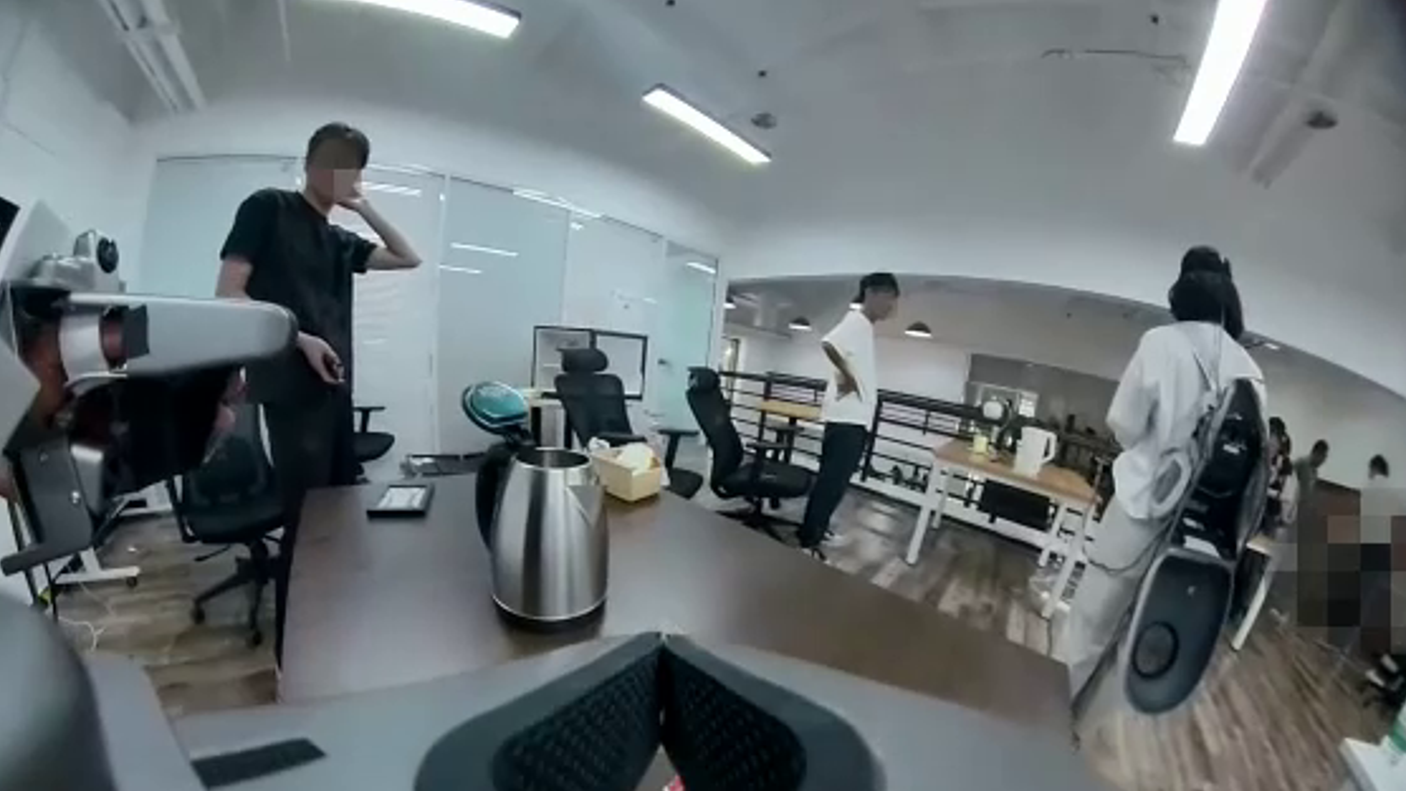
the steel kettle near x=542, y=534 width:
14.2 centimeters
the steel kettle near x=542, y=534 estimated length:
22.2 centimeters
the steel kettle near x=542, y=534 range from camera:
42.0 centimeters
